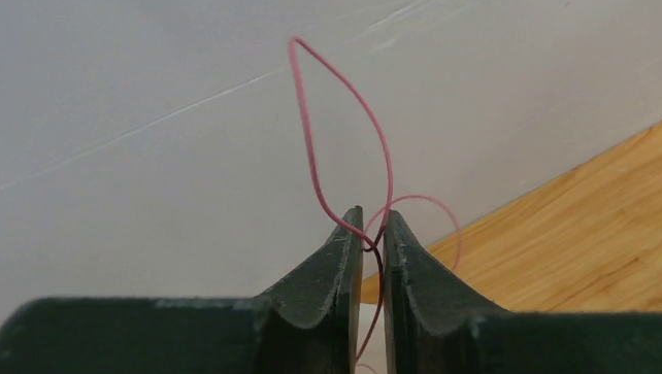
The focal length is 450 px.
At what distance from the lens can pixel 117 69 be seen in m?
0.168

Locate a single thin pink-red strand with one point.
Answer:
(344, 111)

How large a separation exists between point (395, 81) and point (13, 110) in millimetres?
158

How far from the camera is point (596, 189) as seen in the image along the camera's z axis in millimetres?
376

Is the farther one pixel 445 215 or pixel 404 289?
pixel 445 215

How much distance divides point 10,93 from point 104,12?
44 mm

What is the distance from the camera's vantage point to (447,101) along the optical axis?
0.252 m

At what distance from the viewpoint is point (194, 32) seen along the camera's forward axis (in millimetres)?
168

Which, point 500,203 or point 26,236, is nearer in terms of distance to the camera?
point 26,236

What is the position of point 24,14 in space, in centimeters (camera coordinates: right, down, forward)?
(-9.4, -5.3, 14.5)

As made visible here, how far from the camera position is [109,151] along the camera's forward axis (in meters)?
0.193

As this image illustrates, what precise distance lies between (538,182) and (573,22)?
17.2 cm

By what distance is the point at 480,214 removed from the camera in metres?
0.380

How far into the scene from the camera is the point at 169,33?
0.165m

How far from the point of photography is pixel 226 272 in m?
0.290

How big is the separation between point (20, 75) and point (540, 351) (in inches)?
7.10

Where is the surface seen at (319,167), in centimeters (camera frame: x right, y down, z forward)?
(-0.6, -1.1, 25.1)

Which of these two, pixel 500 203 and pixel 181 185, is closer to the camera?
pixel 181 185
